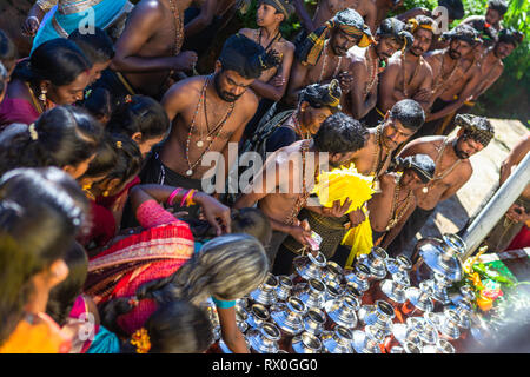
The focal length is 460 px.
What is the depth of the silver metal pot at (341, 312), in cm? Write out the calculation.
Opposite edges: (324, 307), (359, 307)
Actual span ≈ 18.6 cm
Span in pixels = 359 - 324 = 35 px
Distance = focal length × actual span / span in pixels = 460 × 18.6 / 35 = 244.5 cm
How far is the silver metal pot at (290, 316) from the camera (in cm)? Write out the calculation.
Opposite edges: (290, 297), (290, 335)
Actual span ≈ 19.1 cm
Span in pixels = 335 - 297 = 38 px
Distance = focal length × actual span / span in pixels = 460 × 19.1 / 38 = 231.2 cm
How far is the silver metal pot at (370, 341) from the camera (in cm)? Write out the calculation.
Opposite edges: (352, 339), (384, 339)
Actual span ≈ 16.5 cm
Span in pixels = 384 - 352 = 32 px
Distance = focal length × actual span / span in pixels = 460 × 16.5 / 32 = 237.2 cm
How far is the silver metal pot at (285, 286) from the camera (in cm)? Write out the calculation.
Opposite edges: (284, 275), (284, 300)
Actual span ≈ 13.4 cm
Span in pixels = 300 - 275 = 25 px
Distance = focal length × actual span / span in pixels = 460 × 13.4 / 25 = 246.6 cm
